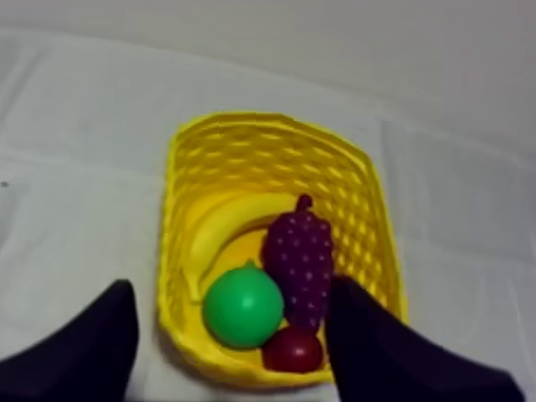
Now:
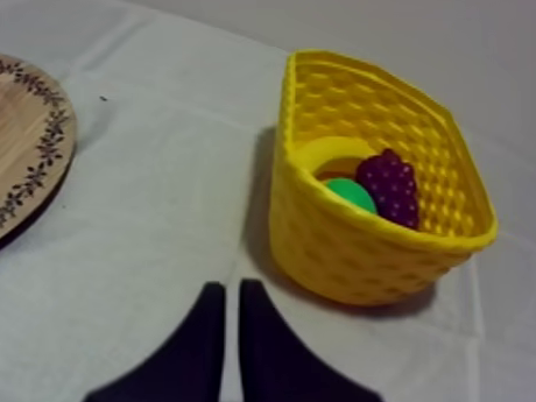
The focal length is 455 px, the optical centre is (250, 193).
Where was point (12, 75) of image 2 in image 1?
out of view
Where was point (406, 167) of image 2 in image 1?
[322, 224]
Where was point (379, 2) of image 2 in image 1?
out of view
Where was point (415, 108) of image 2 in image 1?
[331, 151]
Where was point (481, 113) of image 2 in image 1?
[426, 95]
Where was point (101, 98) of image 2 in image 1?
[2, 184]
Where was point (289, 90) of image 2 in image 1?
[166, 204]
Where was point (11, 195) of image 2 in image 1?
out of view
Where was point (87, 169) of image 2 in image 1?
[0, 282]
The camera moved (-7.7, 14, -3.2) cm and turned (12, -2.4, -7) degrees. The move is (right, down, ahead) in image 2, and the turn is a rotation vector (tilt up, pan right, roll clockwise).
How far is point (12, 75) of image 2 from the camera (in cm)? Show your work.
In image 1: out of view, so can't triangulate
Depth ≈ 40.7 cm
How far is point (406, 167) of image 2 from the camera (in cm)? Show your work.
In image 1: (322, 224)
Lens distortion: too large to triangulate
Depth ≈ 40.0 cm
